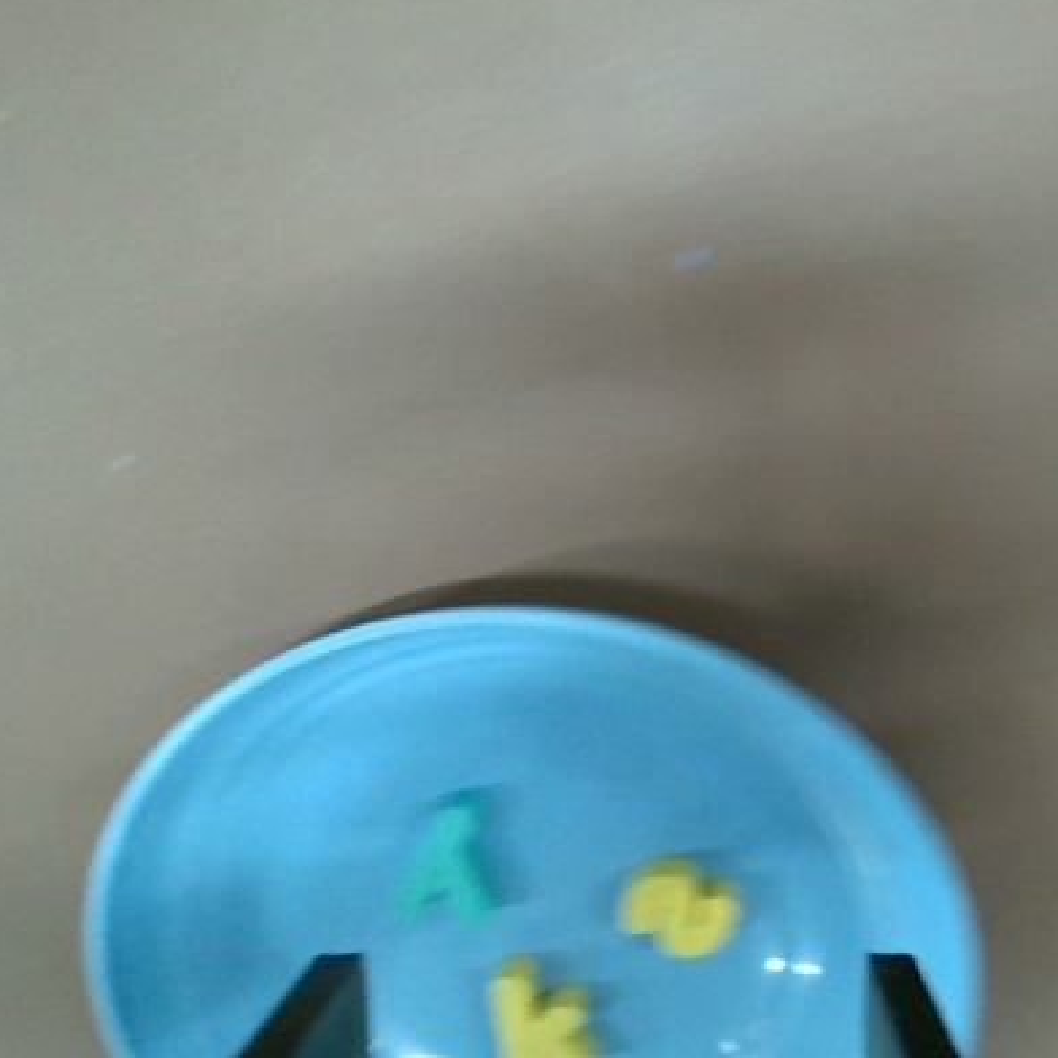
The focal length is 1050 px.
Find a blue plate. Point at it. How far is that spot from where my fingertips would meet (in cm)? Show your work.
Where the fingertips would meet: at (617, 993), depth ≈ 16.4 cm
Blue plate: at (595, 746), depth ≈ 23.0 cm
Forward = object depth - fingertip depth = 23.0 - 16.4 = 6.6 cm
Right of the fingertips ≈ -0.9 cm
Down from the fingertips ≈ -3.0 cm
Total distance = sqrt(forward^2 + right^2 + down^2) = sqrt(6.6^2 + (-0.9)^2 + (-3.0)^2) = 7.3 cm
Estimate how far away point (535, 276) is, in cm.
20.2
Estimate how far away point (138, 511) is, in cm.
22.0
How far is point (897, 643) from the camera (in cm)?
22.8
